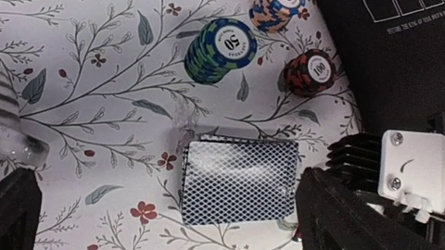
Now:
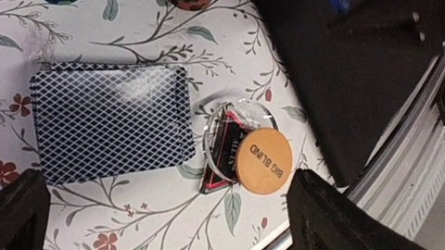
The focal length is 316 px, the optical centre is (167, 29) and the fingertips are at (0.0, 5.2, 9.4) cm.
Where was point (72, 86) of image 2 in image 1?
[215, 154]
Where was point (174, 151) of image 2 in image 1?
[280, 208]
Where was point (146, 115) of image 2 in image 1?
[264, 179]
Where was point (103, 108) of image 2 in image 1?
[235, 172]
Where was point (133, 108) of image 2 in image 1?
[256, 174]
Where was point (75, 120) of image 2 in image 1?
[213, 179]
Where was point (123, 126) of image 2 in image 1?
[247, 186]
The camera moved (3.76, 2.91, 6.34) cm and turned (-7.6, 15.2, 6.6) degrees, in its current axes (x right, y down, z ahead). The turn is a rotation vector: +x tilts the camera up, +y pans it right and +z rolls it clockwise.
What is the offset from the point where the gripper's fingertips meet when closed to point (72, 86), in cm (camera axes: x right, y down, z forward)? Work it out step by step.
In image 1: (215, 154)
Lens distortion: too large to triangulate
Estimated depth ≈ 17.2 cm
Right of the camera ≈ -5.4 cm
Down from the camera ≈ 3.2 cm
Offset = (right, down, depth) − fingertips = (-5.4, 3.2, 17.2) − (0.0, 5.2, 9.4) = (-5.4, -2.0, 7.8) cm
Is that point where the fingertips would close? no
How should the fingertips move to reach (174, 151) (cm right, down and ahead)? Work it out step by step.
In image 1: (280, 208)
Lens distortion: too large to triangulate
Estimated depth ≈ 18.3 cm
Right of the camera ≈ 0.4 cm
Down from the camera ≈ 7.4 cm
Offset = (right, down, depth) − fingertips = (0.4, 7.4, 18.3) − (0.0, 5.2, 9.4) = (0.4, 2.2, 8.9) cm
Is that point where the fingertips would close? no
